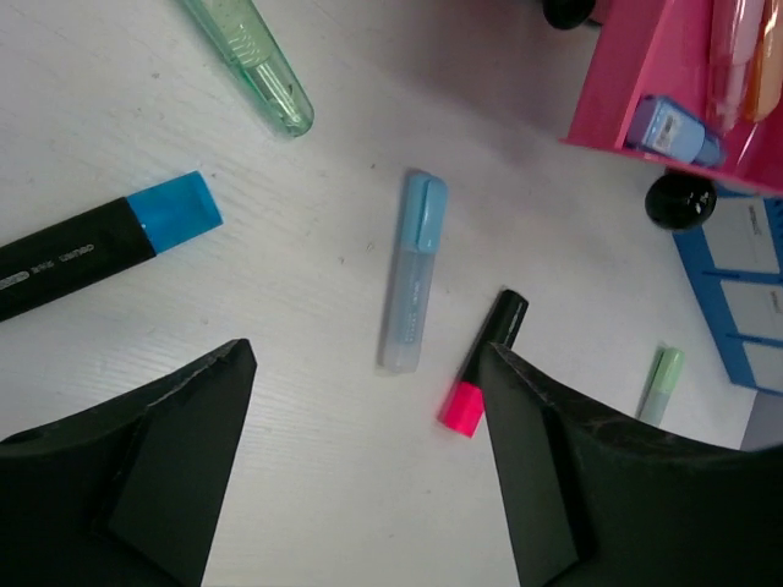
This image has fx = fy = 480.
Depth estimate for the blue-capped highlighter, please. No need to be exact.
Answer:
around 190 millimeters
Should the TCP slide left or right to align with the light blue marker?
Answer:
right
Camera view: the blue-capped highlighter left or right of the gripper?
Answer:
left
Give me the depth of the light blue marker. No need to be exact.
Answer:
around 281 millimeters
